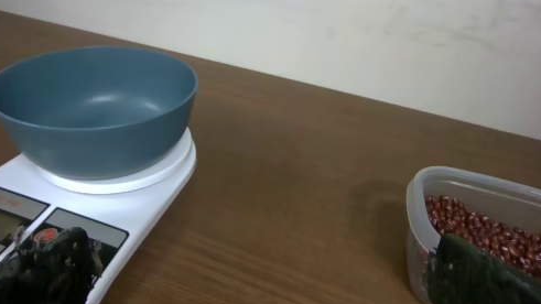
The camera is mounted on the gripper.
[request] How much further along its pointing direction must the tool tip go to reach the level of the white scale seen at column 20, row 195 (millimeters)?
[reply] The approach depth from the fingertips to the white scale seen at column 20, row 195 is about 167mm.
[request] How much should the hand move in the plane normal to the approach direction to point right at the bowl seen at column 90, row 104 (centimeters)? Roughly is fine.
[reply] The sideways and vertical offset from the gripper's axis to the bowl seen at column 90, row 104 is 19cm to the left and 7cm down.
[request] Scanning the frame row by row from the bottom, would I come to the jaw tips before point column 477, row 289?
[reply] No.
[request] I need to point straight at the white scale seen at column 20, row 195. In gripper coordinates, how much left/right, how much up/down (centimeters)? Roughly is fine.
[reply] In gripper coordinates, pointing the fingers straight at the white scale seen at column 20, row 195 calls for a shift of 20cm to the left and 11cm down.
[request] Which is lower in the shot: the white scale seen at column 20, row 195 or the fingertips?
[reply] The fingertips are lower in the shot.
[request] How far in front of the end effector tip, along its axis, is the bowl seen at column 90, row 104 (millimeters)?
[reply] The axial distance from the jaws to the bowl seen at column 90, row 104 is 279mm.
